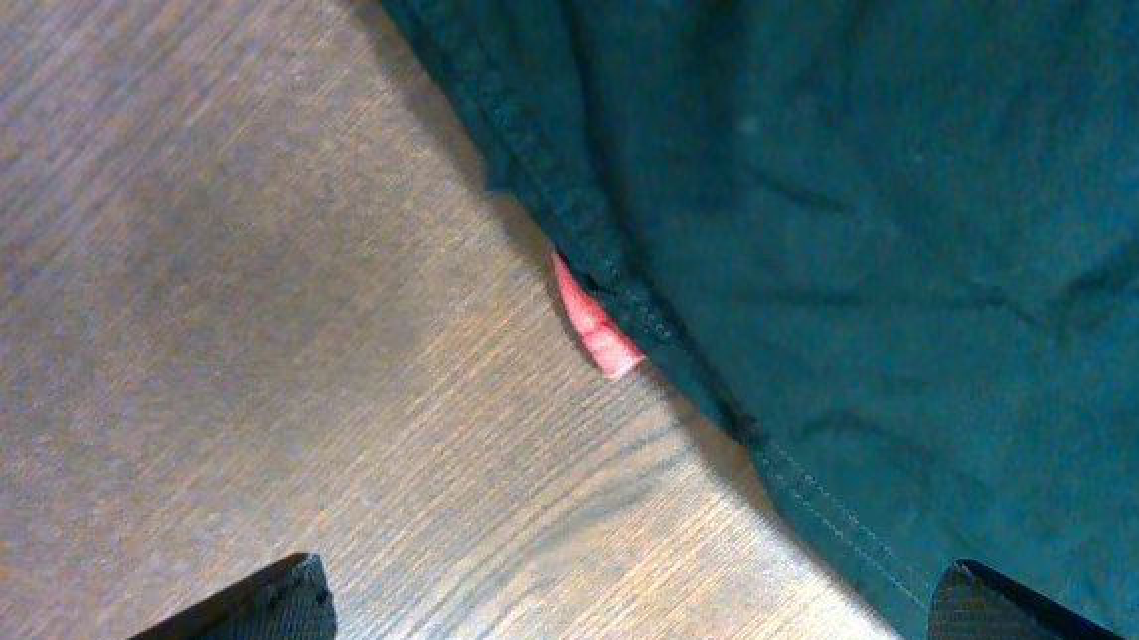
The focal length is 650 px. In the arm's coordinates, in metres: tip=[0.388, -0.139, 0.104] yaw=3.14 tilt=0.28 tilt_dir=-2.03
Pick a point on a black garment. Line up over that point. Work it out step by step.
Black garment: at (903, 207)
Where the gripper would land: (588, 402)
Offset right in the image: about 0.099 m
Offset up in the image: about 0.061 m
Image right, in the arm's axes = (cos(yaw), sin(yaw)) = (cos(3.14), sin(3.14)) = (-1.000, 0.002)
Image up, in the arm's axes = (-sin(yaw), cos(yaw)) = (-0.002, -1.000)
Move = offset right * image right + offset up * image up = 0.099 * (-1.000, 0.002) + 0.061 * (-0.002, -1.000) = (-0.099, -0.061) m
Target = tip + move = (0.388, -0.139) + (-0.099, -0.061) = (0.289, -0.200) m
Length of the move = sqrt((-0.099)^2 + (-0.061)^2) = 0.116 m
Lined up before moving (within 0.02 m)? 0.116 >= 0.02, so no
